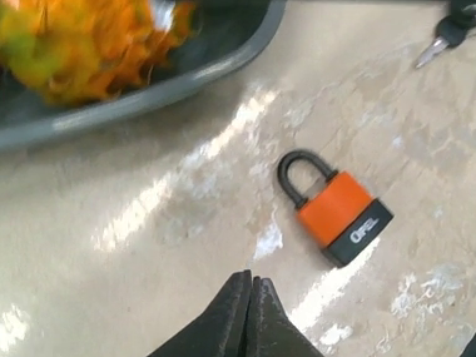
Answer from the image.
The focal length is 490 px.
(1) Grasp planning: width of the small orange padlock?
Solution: about 4.1 centimeters
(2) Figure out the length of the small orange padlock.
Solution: about 7.2 centimeters
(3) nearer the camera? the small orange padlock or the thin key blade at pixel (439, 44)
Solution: the small orange padlock
